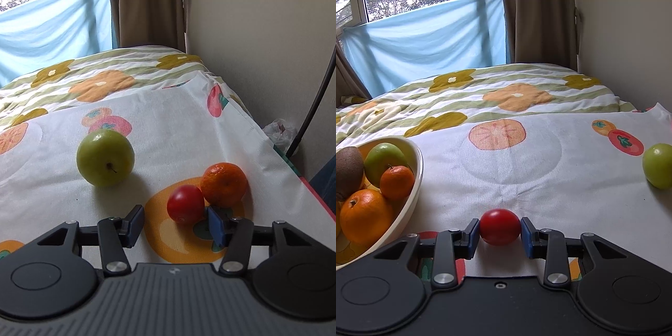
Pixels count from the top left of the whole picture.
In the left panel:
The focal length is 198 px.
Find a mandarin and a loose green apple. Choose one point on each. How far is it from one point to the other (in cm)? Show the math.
Mandarin: pixel (223, 184), depth ≈ 15.3 cm
Loose green apple: pixel (105, 158), depth ≈ 15.8 cm
Offset across the image ≈ 9.9 cm
Depth offset = 15.8 - 15.3 = 0.5 cm
Distance = √(offset across the image² + depth offset²) = √(9.9² + 0.5²) = 9.9 cm
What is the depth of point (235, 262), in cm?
6.0
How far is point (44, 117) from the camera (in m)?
0.278
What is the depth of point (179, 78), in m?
0.719
